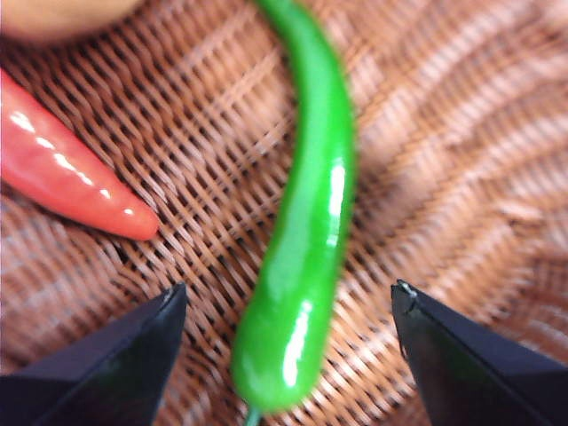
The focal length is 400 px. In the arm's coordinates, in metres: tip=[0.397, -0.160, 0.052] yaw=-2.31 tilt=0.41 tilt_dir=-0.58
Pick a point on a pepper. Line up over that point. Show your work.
Pepper: at (302, 231)
Where the gripper would land: (291, 292)
Offset right in the image: about 0.004 m
Offset up in the image: about 0.021 m
Image right, in the arm's axes = (cos(yaw), sin(yaw)) = (cos(-2.31), sin(-2.31)) = (-0.674, -0.739)
Image up, in the arm's axes = (-sin(yaw), cos(yaw)) = (0.739, -0.674)
Move = offset right * image right + offset up * image up = 0.004 * (-0.674, -0.739) + 0.021 * (0.739, -0.674) = (0.013, -0.017) m
New position = tip + move = (0.397, -0.160) + (0.013, -0.017) = (0.410, -0.177) m
Distance to move = sqrt(0.013^2 + (-0.017)^2) = 0.021 m
Lined up to begin with (within 0.02 m)? 0.021 >= 0.02, so no
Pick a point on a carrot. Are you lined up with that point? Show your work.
Carrot: at (61, 169)
Where the gripper would land: (291, 292)
Offset right in the image: about -0.083 m
Offset up in the image: about 0.043 m
Image right, in the arm's axes = (cos(yaw), sin(yaw)) = (cos(-2.31), sin(-2.31)) = (-0.674, -0.739)
Image up, in the arm's axes = (-sin(yaw), cos(yaw)) = (0.739, -0.674)
Move = offset right * image right + offset up * image up = -0.083 * (-0.674, -0.739) + 0.043 * (0.739, -0.674) = (0.088, 0.032) m
New position = tip + move = (0.397, -0.160) + (0.088, 0.032) = (0.485, -0.128) m
Distance to move = sqrt(0.088^2 + 0.032^2) = 0.094 m
Lined up (within 0.02 m)? 0.094 >= 0.02, so no
